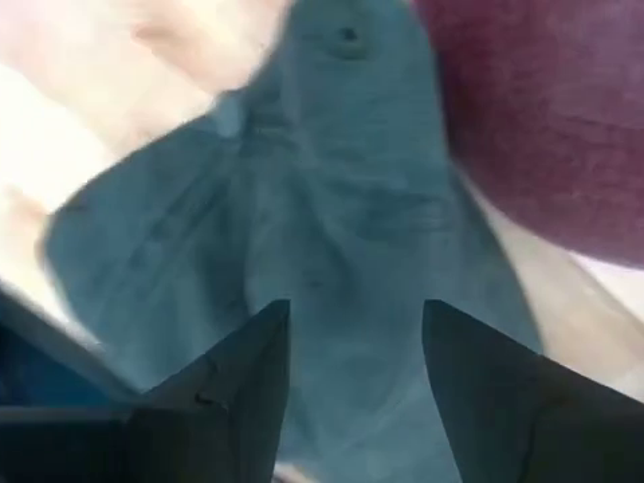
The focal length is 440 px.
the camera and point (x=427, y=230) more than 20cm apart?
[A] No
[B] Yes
A
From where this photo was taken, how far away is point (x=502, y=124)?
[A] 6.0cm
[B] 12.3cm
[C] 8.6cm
B
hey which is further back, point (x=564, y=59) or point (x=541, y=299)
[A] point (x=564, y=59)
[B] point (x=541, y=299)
B
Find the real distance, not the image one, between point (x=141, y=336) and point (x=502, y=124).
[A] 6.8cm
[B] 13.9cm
B
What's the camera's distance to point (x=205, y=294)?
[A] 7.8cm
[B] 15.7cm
B
